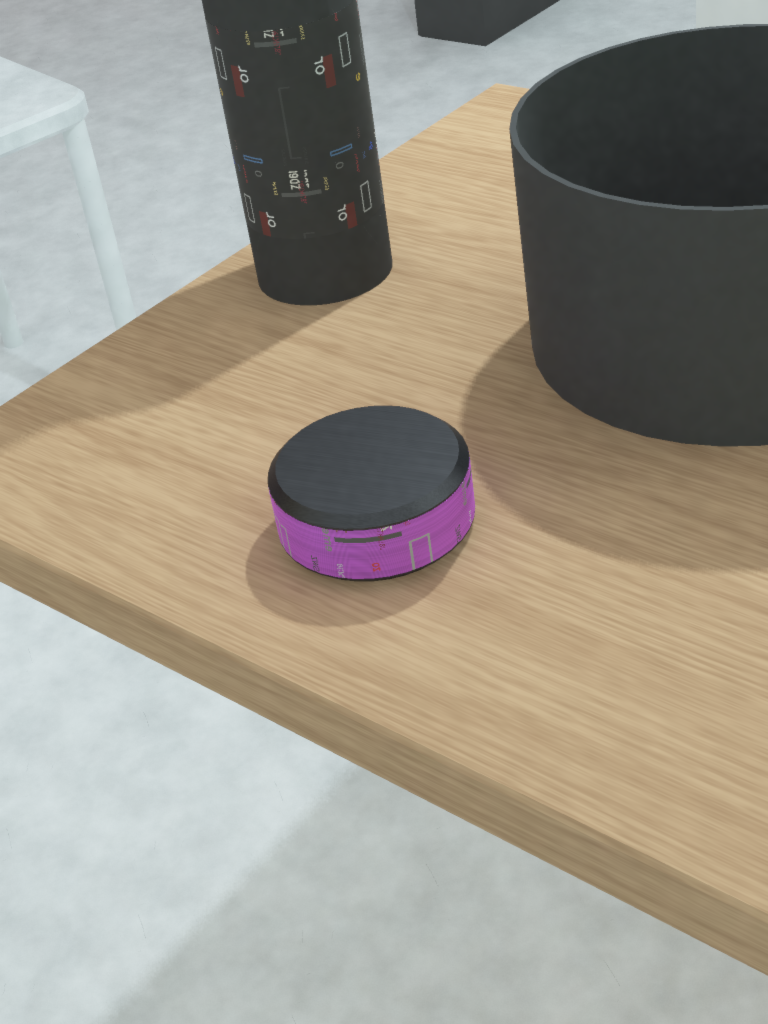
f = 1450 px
> Is pixel (451, 413) nearer to the point the photo was taken from than the can located at (372, 493)?
(1) No
(2) Yes
(1) No
> How much greater is the camera distance to pixel (60, 330) than to pixel (341, 371)?
(1) 88.7 centimetres
(2) 142.2 centimetres
(3) 55.3 centimetres
(4) 34.5 centimetres
(2) 142.2 centimetres
> does pixel (219, 139) sit closer to the lens than pixel (322, 532) does
(1) No
(2) Yes
(1) No
> How far into the scene is pixel (286, 501), counting from the camera?
(1) 114.7 centimetres
(2) 30.3 centimetres
(3) 59.0 centimetres
(3) 59.0 centimetres
> What distance is pixel (466, 517) from the camera at?
(1) 118.5 centimetres
(2) 60.1 centimetres
(2) 60.1 centimetres
